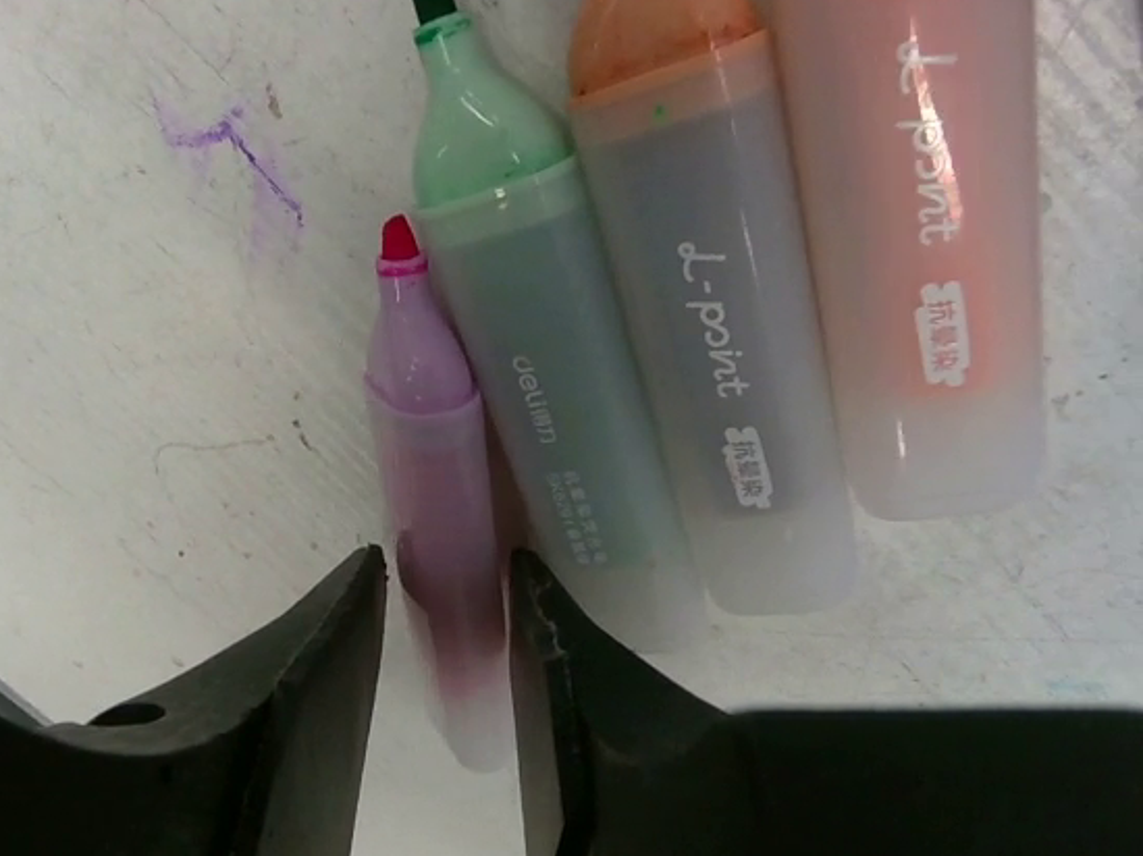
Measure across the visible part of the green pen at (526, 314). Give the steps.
Real size: about 2.2 cm
Endpoints: (461, 334), (611, 290)
Size in the image = sqrt((611 - 461)^2 + (334 - 290)^2) = 156 px
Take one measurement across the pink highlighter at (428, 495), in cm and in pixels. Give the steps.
Real size: about 1.6 cm
Endpoints: (387, 503), (489, 484)
Size in the image = sqrt((489 - 387)^2 + (503 - 484)^2) = 104 px
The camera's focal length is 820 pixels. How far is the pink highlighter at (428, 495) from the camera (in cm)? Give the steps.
Distance = focal length * real size / size in the image = 820 * 1.6 / 104 = 12.6 cm
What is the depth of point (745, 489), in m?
0.11
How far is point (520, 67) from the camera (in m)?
0.11
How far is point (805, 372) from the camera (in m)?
0.10
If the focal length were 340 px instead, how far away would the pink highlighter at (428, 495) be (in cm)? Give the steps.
Distance = focal length * real size / size in the image = 340 * 1.6 / 104 = 5.2 cm
